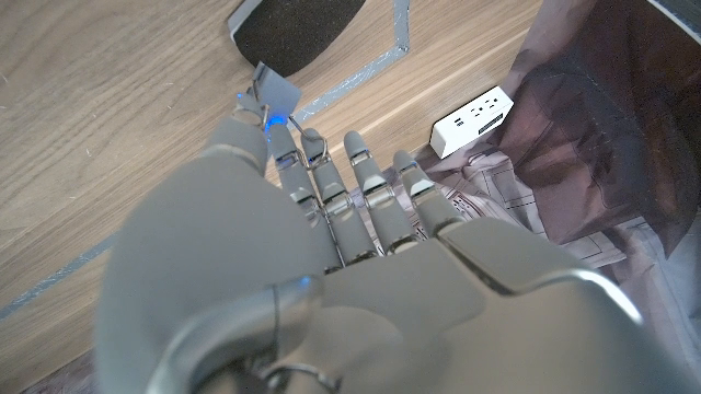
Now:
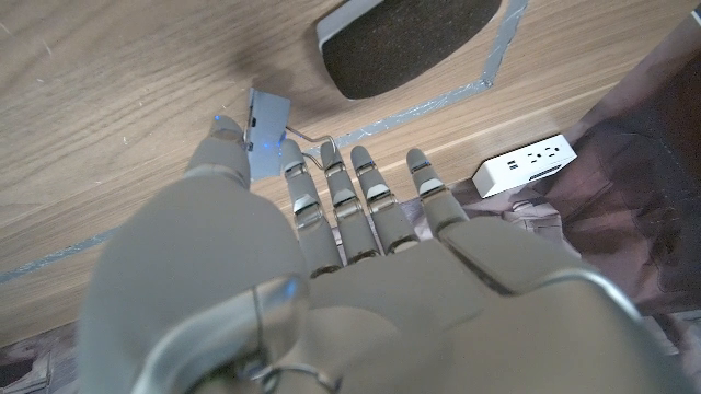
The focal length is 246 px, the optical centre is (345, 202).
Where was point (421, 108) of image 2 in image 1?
[351, 82]
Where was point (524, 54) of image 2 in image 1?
[427, 17]
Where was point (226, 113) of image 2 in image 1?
[173, 113]
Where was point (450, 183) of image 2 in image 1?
[411, 151]
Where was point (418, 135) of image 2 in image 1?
[360, 107]
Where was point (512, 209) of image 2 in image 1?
[468, 163]
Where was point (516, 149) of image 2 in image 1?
[461, 107]
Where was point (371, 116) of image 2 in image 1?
[308, 96]
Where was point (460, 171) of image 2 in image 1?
[416, 137]
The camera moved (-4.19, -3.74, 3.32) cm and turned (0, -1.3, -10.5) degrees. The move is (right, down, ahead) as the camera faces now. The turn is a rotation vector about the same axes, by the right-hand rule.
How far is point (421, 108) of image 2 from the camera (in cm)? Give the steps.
In image 1: (351, 82)
Lens distortion: small, but non-square pixels can throw off triangulation
Estimated depth ≈ 26.0 cm
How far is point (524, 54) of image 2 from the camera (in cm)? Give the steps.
In image 1: (427, 17)
Lens distortion: small, but non-square pixels can throw off triangulation
Estimated depth ≈ 23.3 cm
